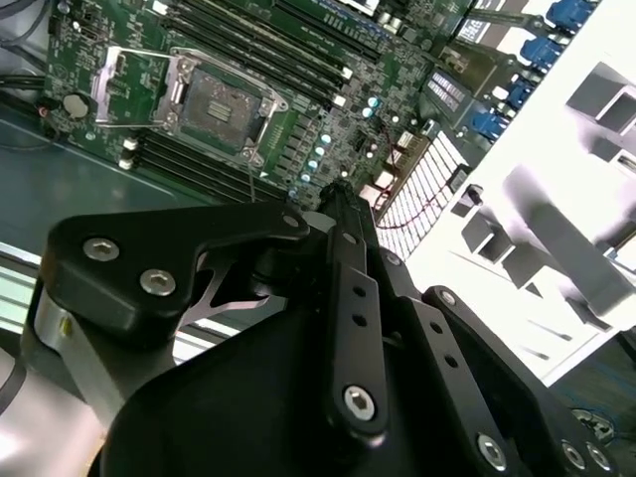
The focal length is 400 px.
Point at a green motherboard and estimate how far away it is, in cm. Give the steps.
Pixel: (294, 94)
Endpoints: (51, 103), (418, 103)
Size in the image = 418 - 51 = 367 px
True size ≈ 31.5 cm
Depth = focal length × true size / size in the image = 400 × 31.5 / 367 = 34.3 cm
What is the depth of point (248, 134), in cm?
34.5
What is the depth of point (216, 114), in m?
0.337
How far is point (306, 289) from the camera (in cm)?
11.1
